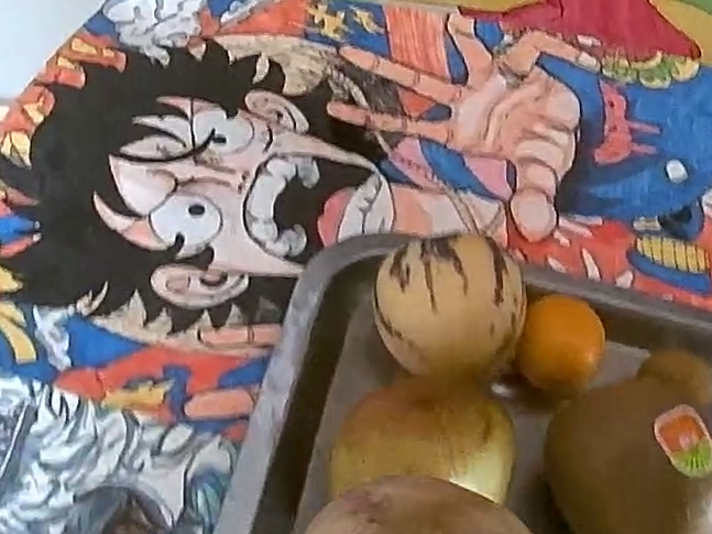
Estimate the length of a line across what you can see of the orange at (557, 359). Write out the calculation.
True span: about 3.6 cm
Endpoints: (548, 397), (574, 297)
Apparent span = sqrt((574 - 548)^2 + (397 - 297)^2) = 103 px
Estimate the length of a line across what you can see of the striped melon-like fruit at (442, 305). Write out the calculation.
True span: about 4.9 cm
Endpoints: (374, 304), (526, 308)
Apparent span = sqrt((526 - 374)^2 + (308 - 304)^2) = 152 px
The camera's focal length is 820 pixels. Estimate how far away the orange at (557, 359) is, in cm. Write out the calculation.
Depth = focal length * true span / apparent span = 820 * 3.6 / 103 = 28.7 cm
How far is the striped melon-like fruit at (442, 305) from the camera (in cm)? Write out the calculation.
Depth = focal length * true span / apparent span = 820 * 4.9 / 152 = 26.4 cm
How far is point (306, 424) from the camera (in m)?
0.262
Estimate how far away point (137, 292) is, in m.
0.285
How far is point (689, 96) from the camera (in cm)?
38.3
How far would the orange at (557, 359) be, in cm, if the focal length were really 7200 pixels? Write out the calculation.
Depth = focal length * true span / apparent span = 7200 * 3.6 / 103 = 251.7 cm
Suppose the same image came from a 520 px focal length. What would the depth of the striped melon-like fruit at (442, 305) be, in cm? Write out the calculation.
Depth = focal length * true span / apparent span = 520 * 4.9 / 152 = 16.8 cm
